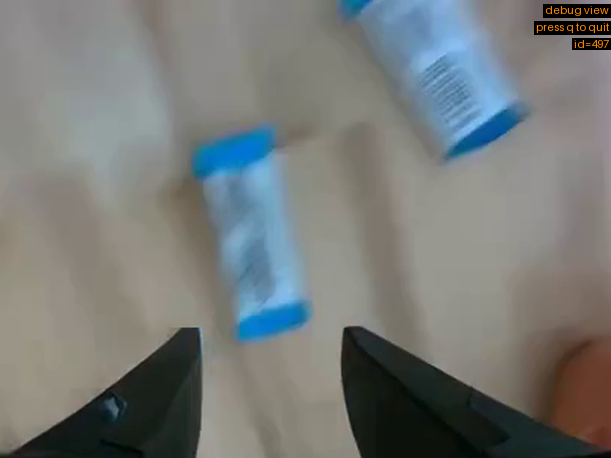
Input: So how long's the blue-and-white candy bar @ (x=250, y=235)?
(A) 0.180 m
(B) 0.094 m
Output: B
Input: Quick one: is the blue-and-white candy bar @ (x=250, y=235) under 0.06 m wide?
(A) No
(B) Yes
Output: B
